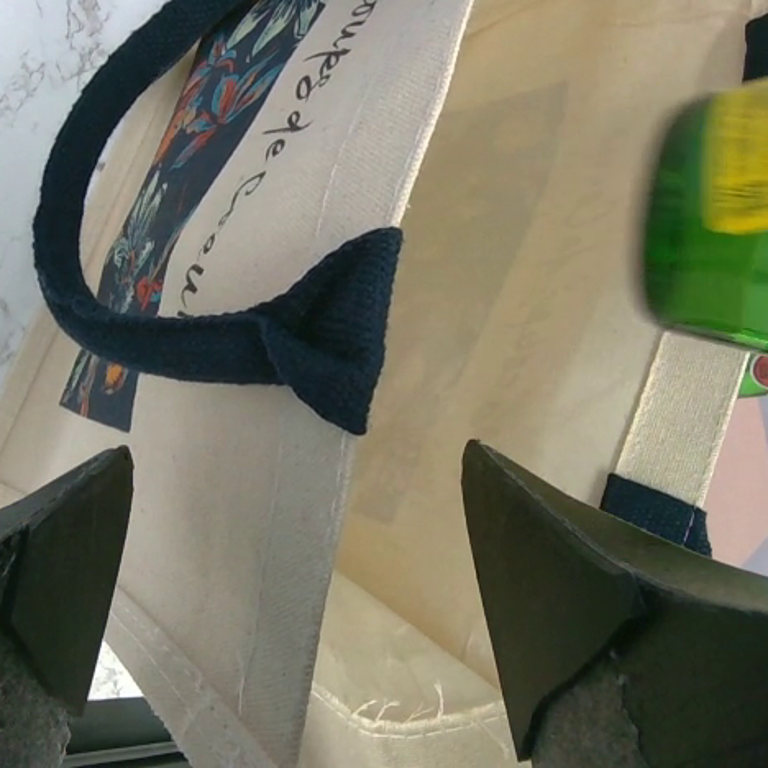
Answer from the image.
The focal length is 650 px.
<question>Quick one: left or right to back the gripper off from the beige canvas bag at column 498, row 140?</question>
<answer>left</answer>
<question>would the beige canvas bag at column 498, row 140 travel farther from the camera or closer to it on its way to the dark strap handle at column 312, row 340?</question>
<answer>closer</answer>
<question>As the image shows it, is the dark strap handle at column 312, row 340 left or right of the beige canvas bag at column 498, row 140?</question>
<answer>left</answer>
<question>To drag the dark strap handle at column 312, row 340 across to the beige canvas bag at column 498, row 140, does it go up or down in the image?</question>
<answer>up</answer>
